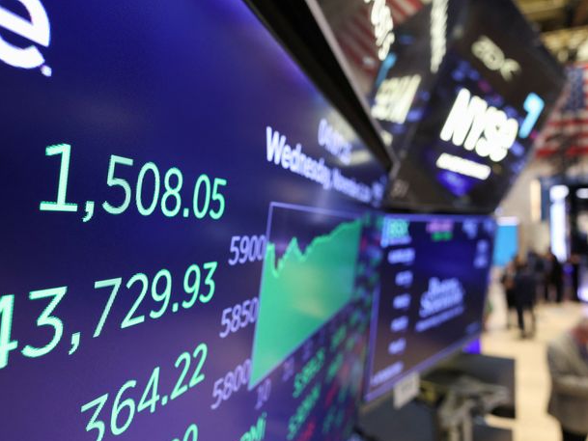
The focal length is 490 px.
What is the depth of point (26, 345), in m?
0.638
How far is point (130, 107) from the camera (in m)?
0.731
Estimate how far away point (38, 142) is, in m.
0.638
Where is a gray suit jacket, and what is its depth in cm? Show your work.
Position in the image: (574, 385)
Opposite edges: (566, 332), (582, 433)
Size in the image = sqrt((582 - 566)^2 + (433 - 332)^2) = 102 px
Actual size: about 72.0 cm
Distance from the camera = focal length * actual size / size in the image = 490 * 72.0 / 102 = 345.9 cm
